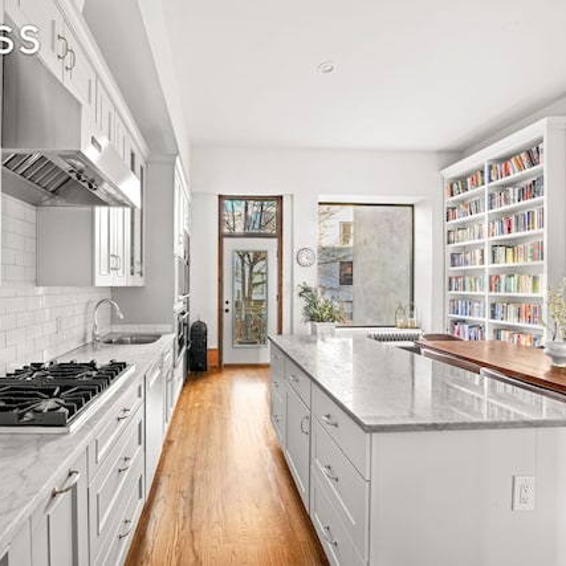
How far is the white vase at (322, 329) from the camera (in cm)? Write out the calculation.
Opposite edges: (309, 328), (335, 329)
True size ≈ 23.3 cm
Size in the image = √((335 − 309)² + (329 − 328)²) = 26 px
Focal length ≈ 420 px
Depth = focal length × true size / size in the image = 420 × 23.3 / 26 = 376.4 cm
